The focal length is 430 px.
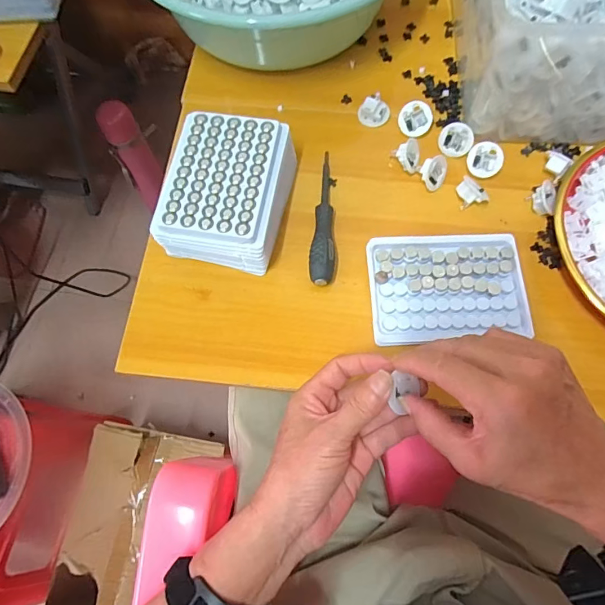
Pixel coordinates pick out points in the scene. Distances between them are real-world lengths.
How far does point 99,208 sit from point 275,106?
0.607m

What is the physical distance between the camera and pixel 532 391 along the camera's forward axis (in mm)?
236

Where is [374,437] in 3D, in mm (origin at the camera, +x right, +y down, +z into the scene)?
(55, 102, 327)

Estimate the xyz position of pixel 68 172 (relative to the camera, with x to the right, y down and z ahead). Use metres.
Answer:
(-0.513, -0.284, 0.945)

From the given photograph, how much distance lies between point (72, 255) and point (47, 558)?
1.882ft

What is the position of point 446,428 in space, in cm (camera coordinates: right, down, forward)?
(9.1, 8.0, 27.2)

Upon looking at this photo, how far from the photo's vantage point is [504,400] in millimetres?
235

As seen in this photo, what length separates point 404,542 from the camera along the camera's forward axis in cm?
35.6

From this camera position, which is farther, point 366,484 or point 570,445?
point 366,484

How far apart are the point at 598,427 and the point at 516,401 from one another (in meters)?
0.066

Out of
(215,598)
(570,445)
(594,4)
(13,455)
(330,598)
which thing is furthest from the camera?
(13,455)

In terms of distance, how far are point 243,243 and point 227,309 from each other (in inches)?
2.62

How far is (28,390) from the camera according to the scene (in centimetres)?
82.1

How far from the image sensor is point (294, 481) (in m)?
0.284

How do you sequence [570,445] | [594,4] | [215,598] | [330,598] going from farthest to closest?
1. [594,4]
2. [330,598]
3. [215,598]
4. [570,445]

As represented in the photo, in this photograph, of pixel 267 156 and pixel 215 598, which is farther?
pixel 267 156

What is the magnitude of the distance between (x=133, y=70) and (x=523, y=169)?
0.865 m

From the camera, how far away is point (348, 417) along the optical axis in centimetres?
29.4

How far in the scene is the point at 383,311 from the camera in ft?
1.211

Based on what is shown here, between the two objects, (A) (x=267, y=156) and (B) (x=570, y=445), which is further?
(A) (x=267, y=156)

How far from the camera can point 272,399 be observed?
402 mm

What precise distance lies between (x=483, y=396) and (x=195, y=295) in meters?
0.254

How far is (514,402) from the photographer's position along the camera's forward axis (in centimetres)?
23.3
